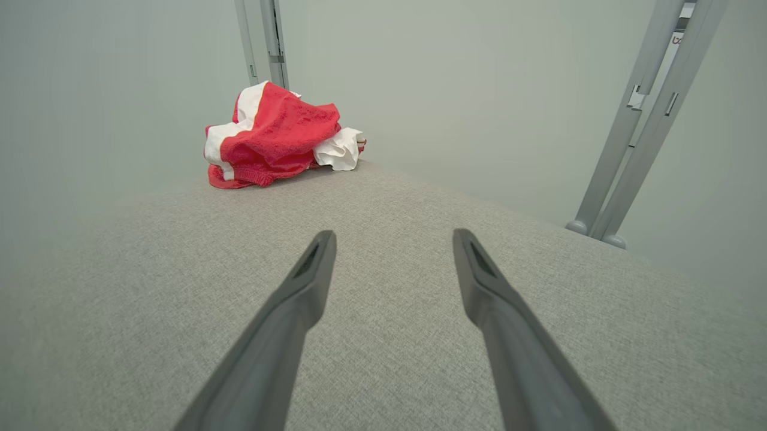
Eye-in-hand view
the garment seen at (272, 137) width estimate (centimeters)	20.4
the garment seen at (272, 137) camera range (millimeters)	392
